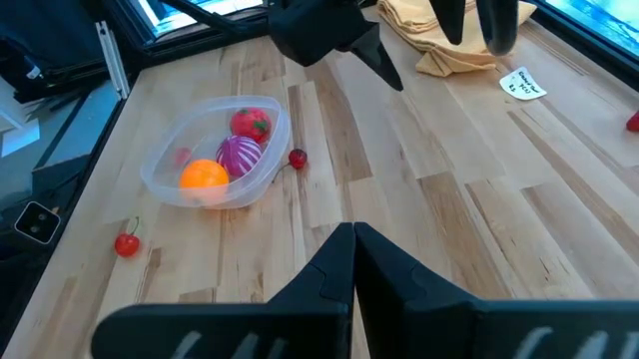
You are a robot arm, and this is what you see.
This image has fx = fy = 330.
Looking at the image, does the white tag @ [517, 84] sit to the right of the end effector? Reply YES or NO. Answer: YES.
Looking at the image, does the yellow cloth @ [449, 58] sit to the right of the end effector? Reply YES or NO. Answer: YES.
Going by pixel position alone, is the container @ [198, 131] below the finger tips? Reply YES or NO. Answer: NO.
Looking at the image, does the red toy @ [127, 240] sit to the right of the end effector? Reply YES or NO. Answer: NO.
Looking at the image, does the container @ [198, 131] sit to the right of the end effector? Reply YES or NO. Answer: NO.
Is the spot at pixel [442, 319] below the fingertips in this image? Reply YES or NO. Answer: YES.
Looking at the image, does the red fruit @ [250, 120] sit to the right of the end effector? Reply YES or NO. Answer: NO.
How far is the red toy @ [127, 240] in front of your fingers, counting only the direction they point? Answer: 220 millimeters.
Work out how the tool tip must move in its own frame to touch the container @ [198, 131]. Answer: Left by 194 millimeters, down by 42 millimeters, forward by 366 millimeters.
